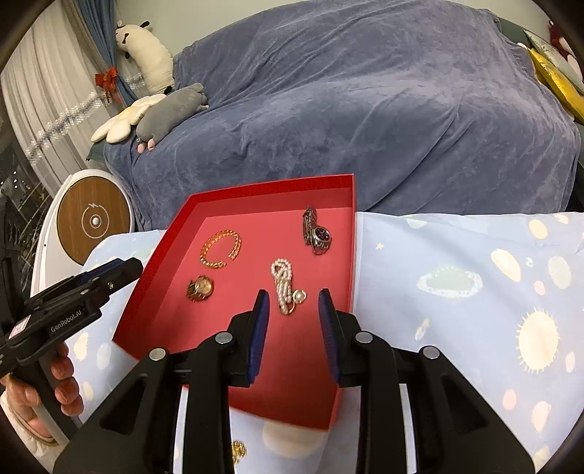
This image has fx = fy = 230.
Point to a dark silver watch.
(317,231)
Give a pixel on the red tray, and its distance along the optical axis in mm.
(153,269), 248 millimetres
